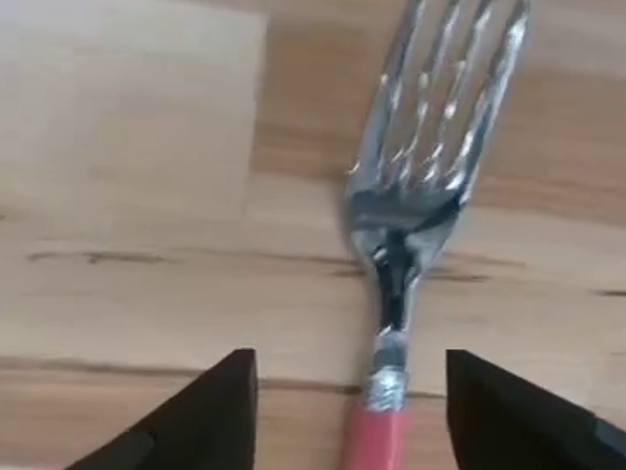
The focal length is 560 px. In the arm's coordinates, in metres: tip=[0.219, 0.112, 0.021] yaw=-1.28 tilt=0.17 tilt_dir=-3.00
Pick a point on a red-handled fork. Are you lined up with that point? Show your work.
Red-handled fork: pixel (396, 310)
Going straight down, the gripper lands at: (351, 287)
Error right in the image: about 0.011 m
Error up in the image: about -0.005 m
Image right, in the arm's axes = (cos(yaw), sin(yaw)) = (cos(-1.28), sin(-1.28)) = (0.287, -0.958)
Image up, in the arm's axes = (-sin(yaw), cos(yaw)) = (0.958, 0.287)
Move = error right * image right + error up * image up = 0.011 * (0.287, -0.958) + (-0.005) * (0.958, 0.287) = (-0.002, -0.012) m
Goal = tip + move = (0.219, 0.112) + (-0.002, -0.012) = (0.217, 0.100) m
Length of the move = sqrt((-0.002)^2 + (-0.012)^2) = 0.012 m
Lined up (within 0.02 m)? 0.012 < 0.02, so yes
